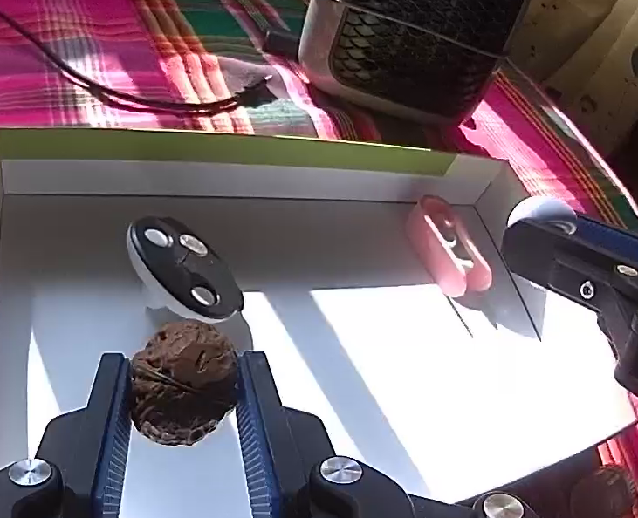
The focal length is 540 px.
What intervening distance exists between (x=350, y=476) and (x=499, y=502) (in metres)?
0.025

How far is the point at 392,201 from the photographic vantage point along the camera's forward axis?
10.35 inches

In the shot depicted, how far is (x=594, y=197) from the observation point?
14.64 inches

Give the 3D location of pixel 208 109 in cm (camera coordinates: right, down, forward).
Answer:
(-5.4, -7.5, 25.7)

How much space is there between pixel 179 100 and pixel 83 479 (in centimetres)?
21.9

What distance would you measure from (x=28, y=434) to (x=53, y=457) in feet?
0.248

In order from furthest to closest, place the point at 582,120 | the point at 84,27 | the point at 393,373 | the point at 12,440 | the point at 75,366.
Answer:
1. the point at 582,120
2. the point at 84,27
3. the point at 393,373
4. the point at 75,366
5. the point at 12,440

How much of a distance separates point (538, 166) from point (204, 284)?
280mm

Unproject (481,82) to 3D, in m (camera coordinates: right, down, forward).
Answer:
(0.098, -0.098, 0.291)

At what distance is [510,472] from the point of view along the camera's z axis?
19.7 centimetres

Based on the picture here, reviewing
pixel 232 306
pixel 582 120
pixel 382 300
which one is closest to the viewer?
pixel 232 306

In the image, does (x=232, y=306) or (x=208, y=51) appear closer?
(x=232, y=306)

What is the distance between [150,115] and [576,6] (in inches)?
26.75

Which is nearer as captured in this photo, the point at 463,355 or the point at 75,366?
the point at 75,366

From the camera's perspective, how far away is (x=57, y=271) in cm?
17.3

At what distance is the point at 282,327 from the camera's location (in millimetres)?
197

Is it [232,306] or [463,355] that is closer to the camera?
[232,306]

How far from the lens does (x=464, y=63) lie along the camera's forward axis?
0.280 metres

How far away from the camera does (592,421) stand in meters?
0.215

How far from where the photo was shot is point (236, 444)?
0.163 meters

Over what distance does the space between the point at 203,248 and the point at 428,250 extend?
10.8 cm

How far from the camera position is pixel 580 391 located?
0.223m

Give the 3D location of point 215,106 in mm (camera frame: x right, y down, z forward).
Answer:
(-50, -77, 259)
